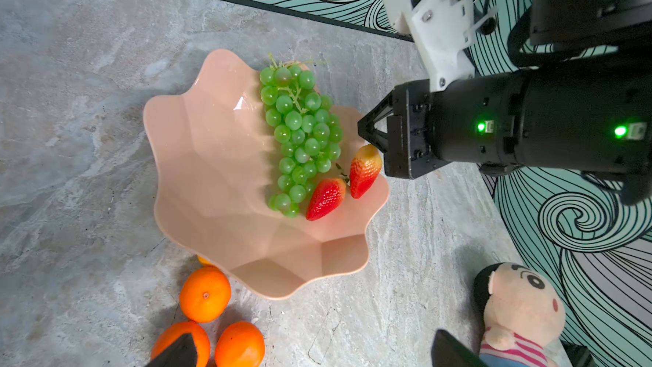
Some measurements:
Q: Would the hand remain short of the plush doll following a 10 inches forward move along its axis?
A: No.
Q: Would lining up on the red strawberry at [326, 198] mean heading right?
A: Yes.
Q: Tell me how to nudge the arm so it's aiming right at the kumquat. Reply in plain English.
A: To aim the arm at the kumquat, jog it 2.4 inches to the left and 4.4 inches down.
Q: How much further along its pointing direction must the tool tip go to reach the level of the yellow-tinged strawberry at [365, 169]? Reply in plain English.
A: To be level with the yellow-tinged strawberry at [365, 169], the gripper must still advance 7.5 inches.
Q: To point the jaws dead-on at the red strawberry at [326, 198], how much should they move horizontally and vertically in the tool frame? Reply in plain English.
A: To center the red strawberry at [326, 198] on the tool axis, the gripper moves 0.6 inches to the right and 1.3 inches down.
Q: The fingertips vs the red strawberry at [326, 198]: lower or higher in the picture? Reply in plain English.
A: The fingertips are lower in the picture.
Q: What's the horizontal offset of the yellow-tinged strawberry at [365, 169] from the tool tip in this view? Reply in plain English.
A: The TCP must translate sideways to align with the yellow-tinged strawberry at [365, 169], by 2.2 inches to the right.
